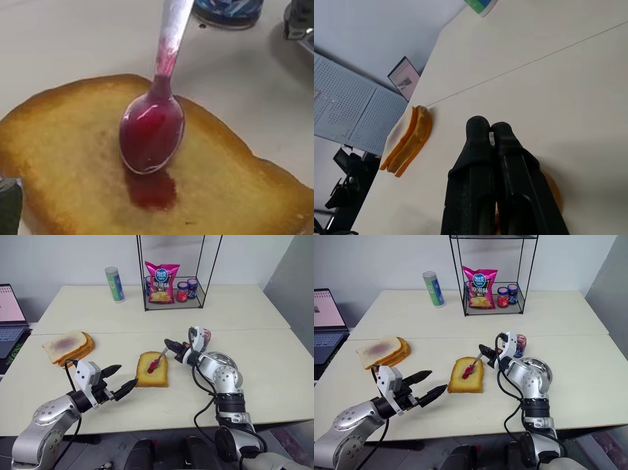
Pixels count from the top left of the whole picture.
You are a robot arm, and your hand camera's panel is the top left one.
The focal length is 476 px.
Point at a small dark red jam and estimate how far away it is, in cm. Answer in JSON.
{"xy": [151, 190], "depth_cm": 19.9}
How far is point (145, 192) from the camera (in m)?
0.198
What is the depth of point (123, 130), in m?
0.201
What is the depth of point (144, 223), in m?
0.186
